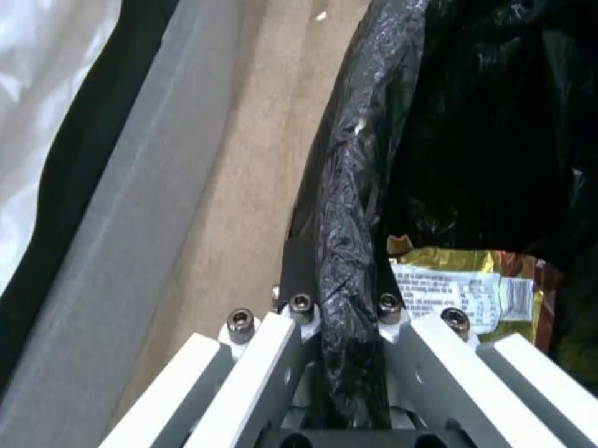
Compared with the spot at x=113, y=41, the spot at x=208, y=144 is farther from the lens by 0.206 m.
Compared with the spot at x=527, y=244, the spot at x=267, y=231 is farther from the lens by 0.311 m.
The z-distance from the camera to the spot at x=197, y=26 is 0.504 m.
From the spot at x=197, y=26 to the spot at x=208, y=144 it is 0.150 m.
From where the picture was taken, the spot at x=245, y=229 is about 0.541 m away.
In camera coordinates, the spot at x=247, y=233 has a depth of 0.538 m.
